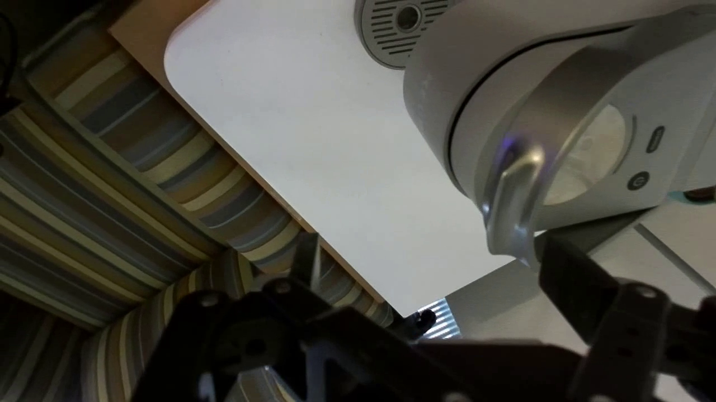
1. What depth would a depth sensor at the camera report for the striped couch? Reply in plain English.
Along the camera's viewing axis, the striped couch is 84 cm out.
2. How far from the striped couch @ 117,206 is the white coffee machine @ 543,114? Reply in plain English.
Going straight from the white coffee machine @ 543,114 to the striped couch @ 117,206 covers 88 cm.
